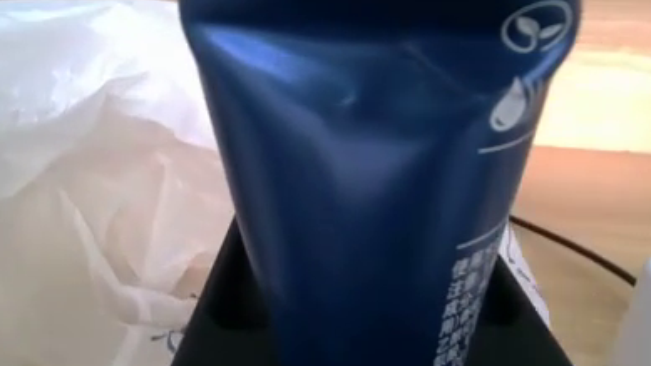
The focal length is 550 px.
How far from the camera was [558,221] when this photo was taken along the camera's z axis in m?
0.41

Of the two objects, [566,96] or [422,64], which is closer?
[422,64]

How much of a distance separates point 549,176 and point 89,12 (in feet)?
1.30

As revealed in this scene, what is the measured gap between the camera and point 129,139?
0.22 m

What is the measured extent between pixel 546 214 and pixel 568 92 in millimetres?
152

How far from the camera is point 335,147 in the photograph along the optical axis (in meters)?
0.05

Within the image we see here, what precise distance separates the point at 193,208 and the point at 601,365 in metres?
0.21

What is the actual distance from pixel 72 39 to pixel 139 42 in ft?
0.07

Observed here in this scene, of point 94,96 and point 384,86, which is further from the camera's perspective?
point 94,96

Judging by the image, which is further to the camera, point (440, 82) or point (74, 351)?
point (74, 351)

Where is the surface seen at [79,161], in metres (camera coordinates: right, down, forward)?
(-0.096, -0.008, 0.212)

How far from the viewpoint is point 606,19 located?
47.3cm

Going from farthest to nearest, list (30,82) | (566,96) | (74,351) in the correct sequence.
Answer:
(566,96), (74,351), (30,82)

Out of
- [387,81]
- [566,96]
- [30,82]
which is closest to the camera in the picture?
[387,81]

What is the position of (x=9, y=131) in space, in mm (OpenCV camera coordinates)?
(-109, -18, 185)

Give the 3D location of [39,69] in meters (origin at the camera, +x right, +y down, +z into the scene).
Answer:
(-0.096, -0.038, 0.182)

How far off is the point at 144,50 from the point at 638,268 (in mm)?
327

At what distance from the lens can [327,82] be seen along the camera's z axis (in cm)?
4.9

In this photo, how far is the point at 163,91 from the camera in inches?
8.35

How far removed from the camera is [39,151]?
0.20 m

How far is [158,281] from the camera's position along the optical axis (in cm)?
28.5

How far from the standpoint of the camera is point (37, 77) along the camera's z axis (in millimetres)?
183

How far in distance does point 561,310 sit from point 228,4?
30.6cm
